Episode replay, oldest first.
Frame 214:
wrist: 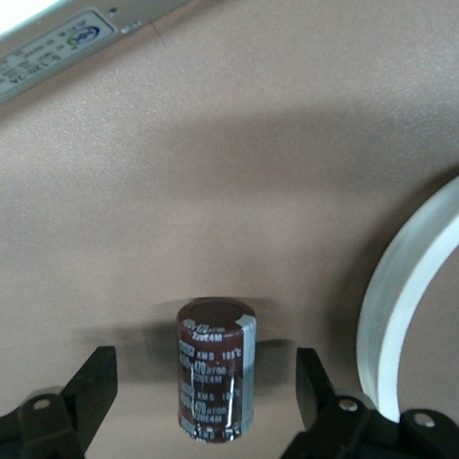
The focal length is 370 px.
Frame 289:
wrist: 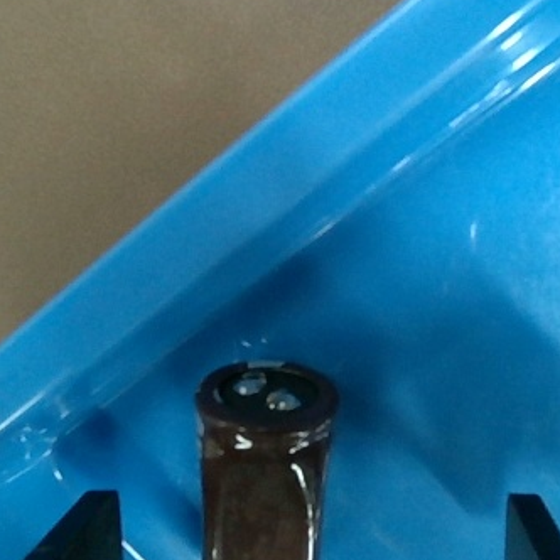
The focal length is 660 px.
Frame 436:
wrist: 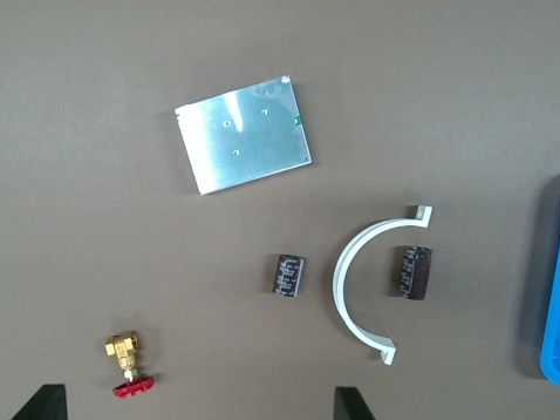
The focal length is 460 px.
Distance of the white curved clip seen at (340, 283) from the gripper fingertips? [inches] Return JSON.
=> {"value_in": 16.0}
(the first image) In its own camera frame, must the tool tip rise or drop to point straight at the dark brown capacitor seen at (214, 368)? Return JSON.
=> {"value": "up"}
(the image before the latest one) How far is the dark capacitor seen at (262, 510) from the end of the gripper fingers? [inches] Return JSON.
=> {"value_in": 1.6}
